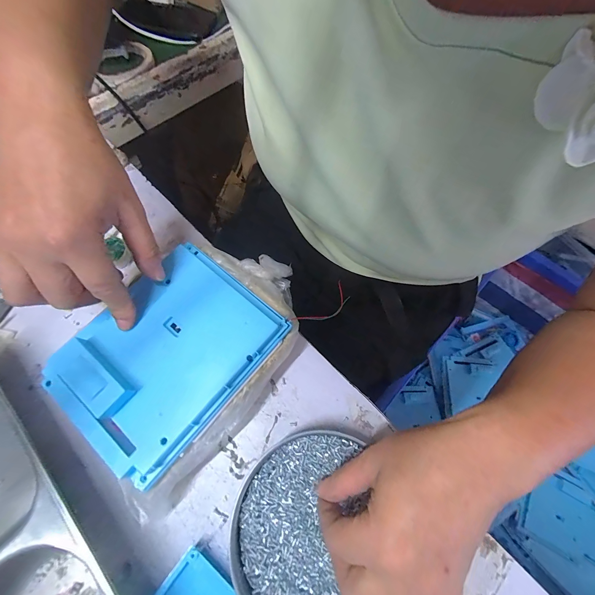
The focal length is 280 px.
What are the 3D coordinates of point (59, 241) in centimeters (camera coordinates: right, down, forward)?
(-13.4, -3.2, 15.8)

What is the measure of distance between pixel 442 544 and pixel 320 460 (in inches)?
4.10

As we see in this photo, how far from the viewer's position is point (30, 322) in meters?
0.29

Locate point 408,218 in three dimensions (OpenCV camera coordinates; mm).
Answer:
(79, -57, 200)

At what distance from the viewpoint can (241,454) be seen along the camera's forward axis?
24.8cm

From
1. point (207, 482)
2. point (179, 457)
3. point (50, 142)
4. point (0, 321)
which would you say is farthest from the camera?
point (0, 321)

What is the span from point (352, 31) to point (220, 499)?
0.33 meters

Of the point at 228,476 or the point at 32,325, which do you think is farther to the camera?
the point at 32,325

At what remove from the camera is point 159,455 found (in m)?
0.20

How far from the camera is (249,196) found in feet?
2.36

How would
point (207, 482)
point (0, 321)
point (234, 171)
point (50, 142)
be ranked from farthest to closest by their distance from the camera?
point (234, 171) > point (0, 321) > point (207, 482) > point (50, 142)

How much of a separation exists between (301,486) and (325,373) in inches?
3.78

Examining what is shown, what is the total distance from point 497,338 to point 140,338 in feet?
2.70

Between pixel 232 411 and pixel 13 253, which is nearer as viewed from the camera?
pixel 13 253

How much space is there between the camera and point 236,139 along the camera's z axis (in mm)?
750

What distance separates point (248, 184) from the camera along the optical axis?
69.9cm

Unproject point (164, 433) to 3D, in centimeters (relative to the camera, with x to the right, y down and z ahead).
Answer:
(-9.5, 9.7, 20.1)

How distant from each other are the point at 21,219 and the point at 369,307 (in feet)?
1.08

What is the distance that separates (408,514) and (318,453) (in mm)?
94

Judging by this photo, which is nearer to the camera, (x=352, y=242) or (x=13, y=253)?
(x=13, y=253)

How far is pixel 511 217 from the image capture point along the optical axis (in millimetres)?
175

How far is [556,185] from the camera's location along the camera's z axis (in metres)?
0.15

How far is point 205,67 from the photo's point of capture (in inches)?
17.03
